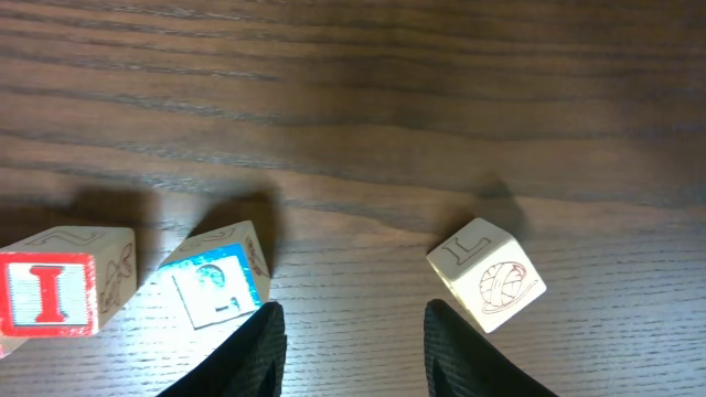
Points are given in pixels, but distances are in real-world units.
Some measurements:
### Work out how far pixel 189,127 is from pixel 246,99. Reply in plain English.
In the real scene, pixel 189,127 and pixel 246,99 are separated by 0.025 meters, point to point.

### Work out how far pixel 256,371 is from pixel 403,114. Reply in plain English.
In the real scene, pixel 256,371 and pixel 403,114 are separated by 0.114 meters, point to point.

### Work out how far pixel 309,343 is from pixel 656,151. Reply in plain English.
In the real scene, pixel 309,343 and pixel 656,151 are separated by 0.192 meters, point to point.

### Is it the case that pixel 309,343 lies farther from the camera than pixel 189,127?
Yes

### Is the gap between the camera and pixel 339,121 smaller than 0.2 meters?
Yes

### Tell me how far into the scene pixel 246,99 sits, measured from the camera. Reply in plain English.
From the viewpoint of this photo, pixel 246,99 is 0.143 meters away.

